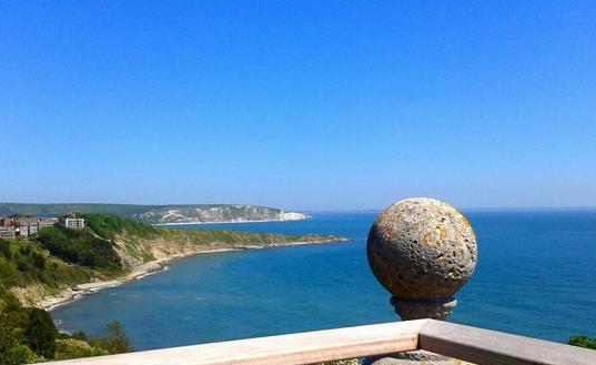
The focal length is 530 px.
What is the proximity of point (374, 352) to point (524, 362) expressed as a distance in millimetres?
618

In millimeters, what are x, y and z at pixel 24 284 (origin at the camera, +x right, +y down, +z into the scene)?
(-37857, 14180, 74007)

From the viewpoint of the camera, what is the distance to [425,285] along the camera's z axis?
393cm

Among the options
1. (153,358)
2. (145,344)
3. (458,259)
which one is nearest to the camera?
(153,358)

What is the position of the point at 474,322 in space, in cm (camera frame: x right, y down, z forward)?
(1802, 1429, 5444)

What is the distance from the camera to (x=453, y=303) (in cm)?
413

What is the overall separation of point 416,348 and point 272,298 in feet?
251

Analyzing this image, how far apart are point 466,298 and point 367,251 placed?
2693 inches

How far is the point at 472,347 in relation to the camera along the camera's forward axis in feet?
7.03

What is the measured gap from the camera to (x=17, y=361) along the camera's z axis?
3241 centimetres

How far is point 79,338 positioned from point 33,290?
32.1m

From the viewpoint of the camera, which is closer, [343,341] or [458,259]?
[343,341]

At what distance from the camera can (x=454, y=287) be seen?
4034 mm

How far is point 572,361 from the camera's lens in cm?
188

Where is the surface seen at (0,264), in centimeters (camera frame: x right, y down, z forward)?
(-4016, 1111, 7204)

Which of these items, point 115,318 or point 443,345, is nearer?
point 443,345

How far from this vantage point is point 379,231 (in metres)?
4.13

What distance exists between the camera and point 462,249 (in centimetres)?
404

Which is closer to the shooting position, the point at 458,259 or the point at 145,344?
the point at 458,259

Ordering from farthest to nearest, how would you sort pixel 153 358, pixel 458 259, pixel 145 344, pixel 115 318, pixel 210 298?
pixel 210 298 → pixel 115 318 → pixel 145 344 → pixel 458 259 → pixel 153 358

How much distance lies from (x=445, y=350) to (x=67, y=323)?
2756 inches

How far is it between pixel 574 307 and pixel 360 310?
23.8 metres

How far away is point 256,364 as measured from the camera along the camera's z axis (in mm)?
2076
